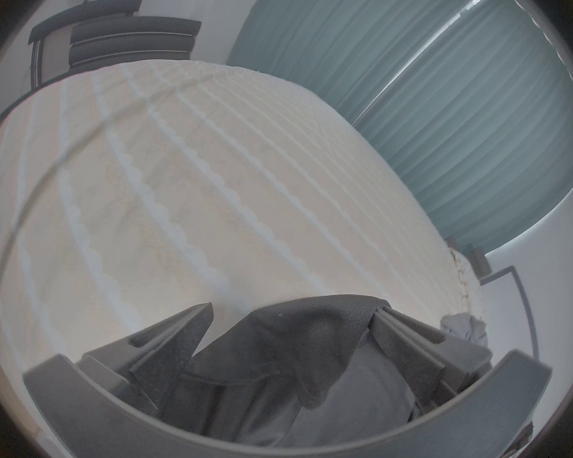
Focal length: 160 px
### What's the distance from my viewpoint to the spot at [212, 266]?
13.9 centimetres

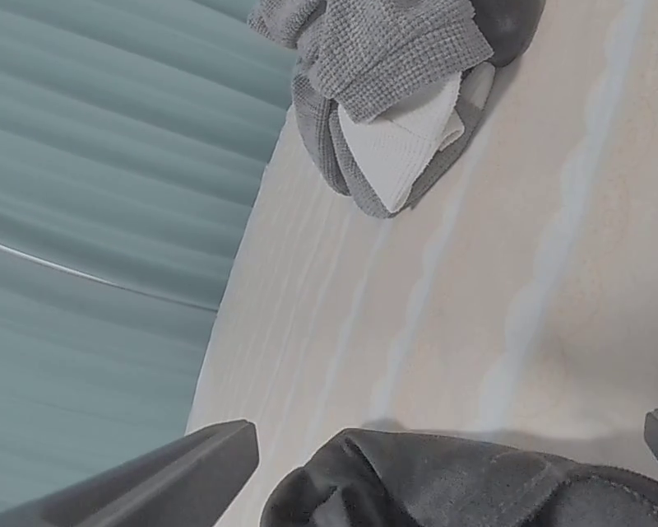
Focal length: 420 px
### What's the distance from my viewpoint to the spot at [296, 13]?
23.3 centimetres

